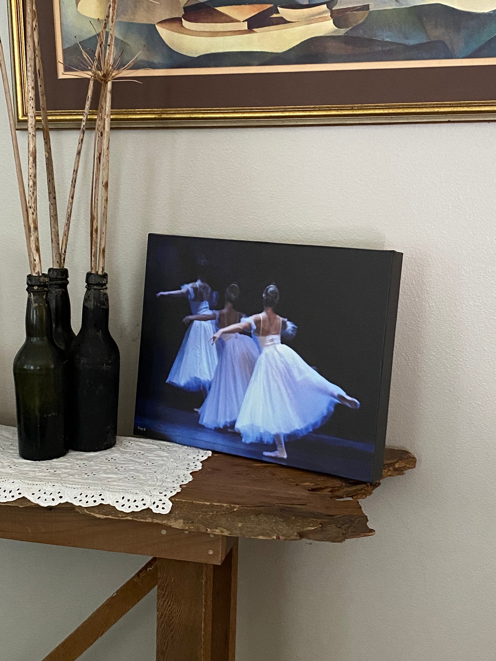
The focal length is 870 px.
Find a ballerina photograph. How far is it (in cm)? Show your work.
Location: (269, 351)
Edges: (144, 317), (388, 382)
Apparent size = √((388 - 144)² + (382 - 317)²) = 253 px
True size ≈ 34.8 cm
Distance = focal length × true size / apparent size = 870 × 34.8 / 253 = 119.7 cm
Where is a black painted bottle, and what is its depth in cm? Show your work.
Location: (40, 381)
Edges: (36, 276), (41, 460)
Apparent size = √((41 - 36)² + (460 - 276)²) = 184 px
True size ≈ 25.4 cm
Distance = focal length × true size / apparent size = 870 × 25.4 / 184 = 120.1 cm
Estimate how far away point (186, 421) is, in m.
1.266
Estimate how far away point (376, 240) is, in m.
1.268
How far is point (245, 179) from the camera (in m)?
1.311
